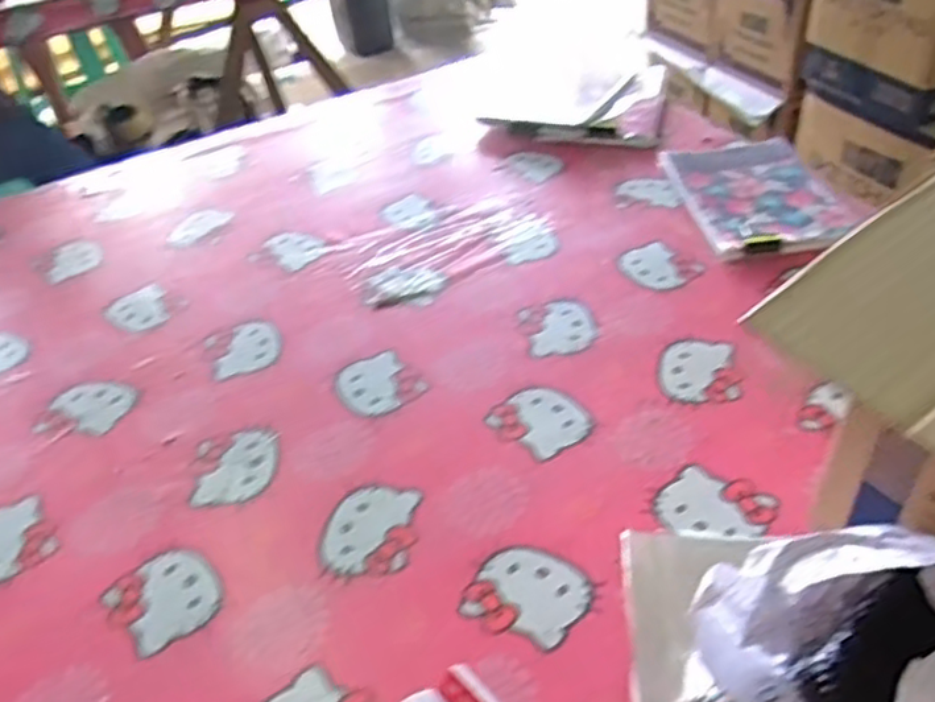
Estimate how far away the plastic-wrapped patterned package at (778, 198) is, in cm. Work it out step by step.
Endpoints: (659, 155), (870, 212)
Physical span ≈ 24.9 cm
Span in the image = √((870 - 659)² + (212 - 155)²) = 219 px
Focal length ≈ 820 px
Distance = focal length · physical span / span in the image = 820 · 24.9 / 219 = 93.2 cm
